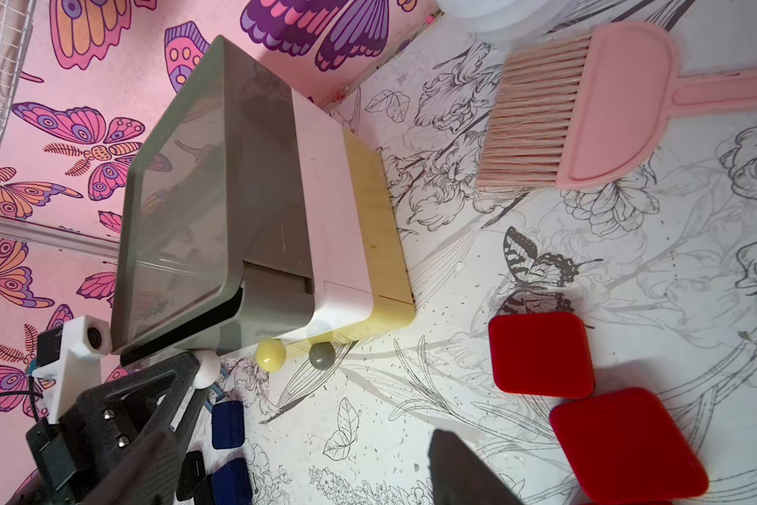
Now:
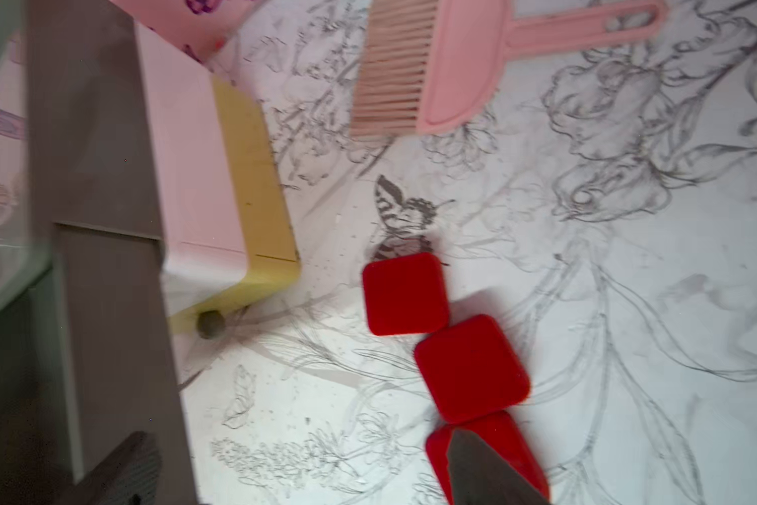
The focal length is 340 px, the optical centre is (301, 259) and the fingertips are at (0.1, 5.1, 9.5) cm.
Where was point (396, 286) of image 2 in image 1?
[530, 343]
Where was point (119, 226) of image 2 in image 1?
[284, 264]
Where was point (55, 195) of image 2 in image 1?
[243, 235]
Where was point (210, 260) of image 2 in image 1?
[345, 298]
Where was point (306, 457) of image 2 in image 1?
out of view
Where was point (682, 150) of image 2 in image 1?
out of view
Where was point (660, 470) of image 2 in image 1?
out of view
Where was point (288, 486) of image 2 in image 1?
out of view
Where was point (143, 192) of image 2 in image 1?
[298, 235]
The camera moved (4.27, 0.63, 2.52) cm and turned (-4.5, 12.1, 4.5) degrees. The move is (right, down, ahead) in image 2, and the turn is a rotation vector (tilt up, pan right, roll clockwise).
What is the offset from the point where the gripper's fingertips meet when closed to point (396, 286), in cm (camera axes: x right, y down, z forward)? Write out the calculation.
Match in image 1: (530, 343)
Lens distortion: small
Without the rotation = (530, 343) rotated by (4.5, -12.1, -4.5) degrees = (439, 294)
Parallax in x = 439 - 396 = 43 px
Pixels from centre = 439 - 301 = 138 px
Depth = (focal length × move right - pixels from centre × move ahead) / parallax = (340 × 4.27 - 138 × 2.52) / 43 = (1451.8 - 347.76) / 43 = 1104.04 / 43 = 25.7 cm
Right of the camera = (x - centre x) × depth / focal length = (396 - 301) × 25.7 / 340 = 7.2 cm
Down from the camera = (y - centre y) × depth / focal length = (286 - 259) × 25.7 / 340 = 2.0 cm
Offset = (right, down, depth) - fingertips = (7.2, 2.0, 25.7) - (0.1, 5.1, 9.5) = (7.1, -3.1, 16.2) cm
Between the fingers? no
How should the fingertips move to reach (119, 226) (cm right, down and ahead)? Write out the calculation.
Match in image 1: (284, 264)
Lens distortion: small
Without the rotation = (284, 264) rotated by (4.5, -12.1, -4.5) degrees = (209, 241)
Parallax in x = 209 - 119 = 90 px
Pixels from centre = 209 - 301 = -92 px
Depth = (focal length × move right - pixels from centre × move ahead) / parallax = (340 × 4.27 - (-92) × 2.52) / 90 = (1451.8 - (-231.84)) / 90 = 1683.64 / 90 = 18.7 cm
Right of the camera = (x - centre x) × depth / focal length = (119 - 301) × 18.7 / 340 = -10.0 cm
Down from the camera = (y - centre y) × depth / focal length = (226 - 259) × 18.7 / 340 = -1.8 cm
Offset = (right, down, depth) - fingertips = (-10.0, -1.8, 18.7) - (0.1, 5.1, 9.5) = (-10.1, -6.9, 9.2) cm
Between the fingers? no
